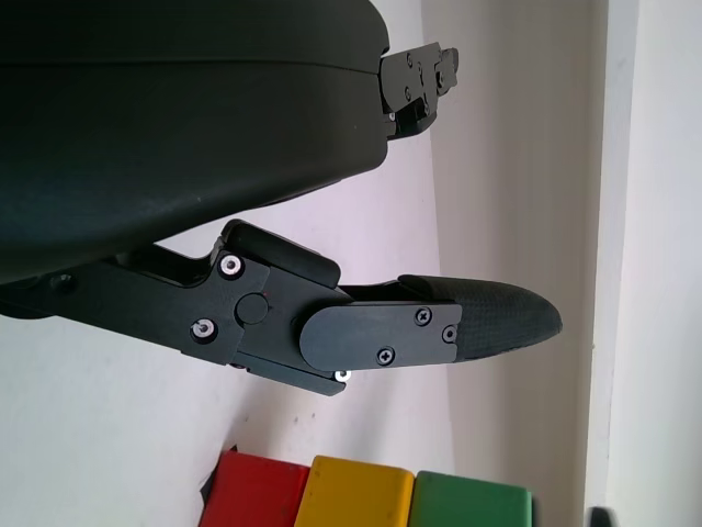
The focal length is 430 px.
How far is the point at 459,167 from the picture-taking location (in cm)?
60.1

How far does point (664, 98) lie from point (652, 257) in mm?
209

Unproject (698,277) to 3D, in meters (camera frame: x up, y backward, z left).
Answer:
(-0.024, -0.580, -0.475)

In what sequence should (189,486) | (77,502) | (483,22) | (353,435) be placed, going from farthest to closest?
(483,22) > (353,435) > (189,486) > (77,502)

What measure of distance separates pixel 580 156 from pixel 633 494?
1.991 feet

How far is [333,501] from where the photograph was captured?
19.6 centimetres

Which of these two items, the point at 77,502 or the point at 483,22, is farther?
the point at 483,22

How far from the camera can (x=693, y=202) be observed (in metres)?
0.548

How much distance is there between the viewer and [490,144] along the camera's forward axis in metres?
0.578

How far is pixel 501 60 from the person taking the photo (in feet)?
1.771

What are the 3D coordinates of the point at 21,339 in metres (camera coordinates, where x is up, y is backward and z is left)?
(-0.025, -0.133, 0.102)

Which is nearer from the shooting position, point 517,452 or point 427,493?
point 427,493

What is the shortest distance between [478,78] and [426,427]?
0.453m

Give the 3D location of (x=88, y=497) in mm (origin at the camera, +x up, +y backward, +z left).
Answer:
(-85, -151, 93)

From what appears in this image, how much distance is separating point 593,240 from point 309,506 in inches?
20.96

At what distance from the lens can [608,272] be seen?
1.917 ft

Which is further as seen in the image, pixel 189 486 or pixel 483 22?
pixel 483 22

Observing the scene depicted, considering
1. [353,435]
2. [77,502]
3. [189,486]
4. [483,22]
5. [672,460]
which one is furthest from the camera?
[672,460]

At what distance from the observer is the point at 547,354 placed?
656 millimetres

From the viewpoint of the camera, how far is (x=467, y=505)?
0.189m

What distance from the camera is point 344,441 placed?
33.5 cm

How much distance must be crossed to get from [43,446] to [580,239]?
2.012ft

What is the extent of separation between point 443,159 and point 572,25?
0.213m
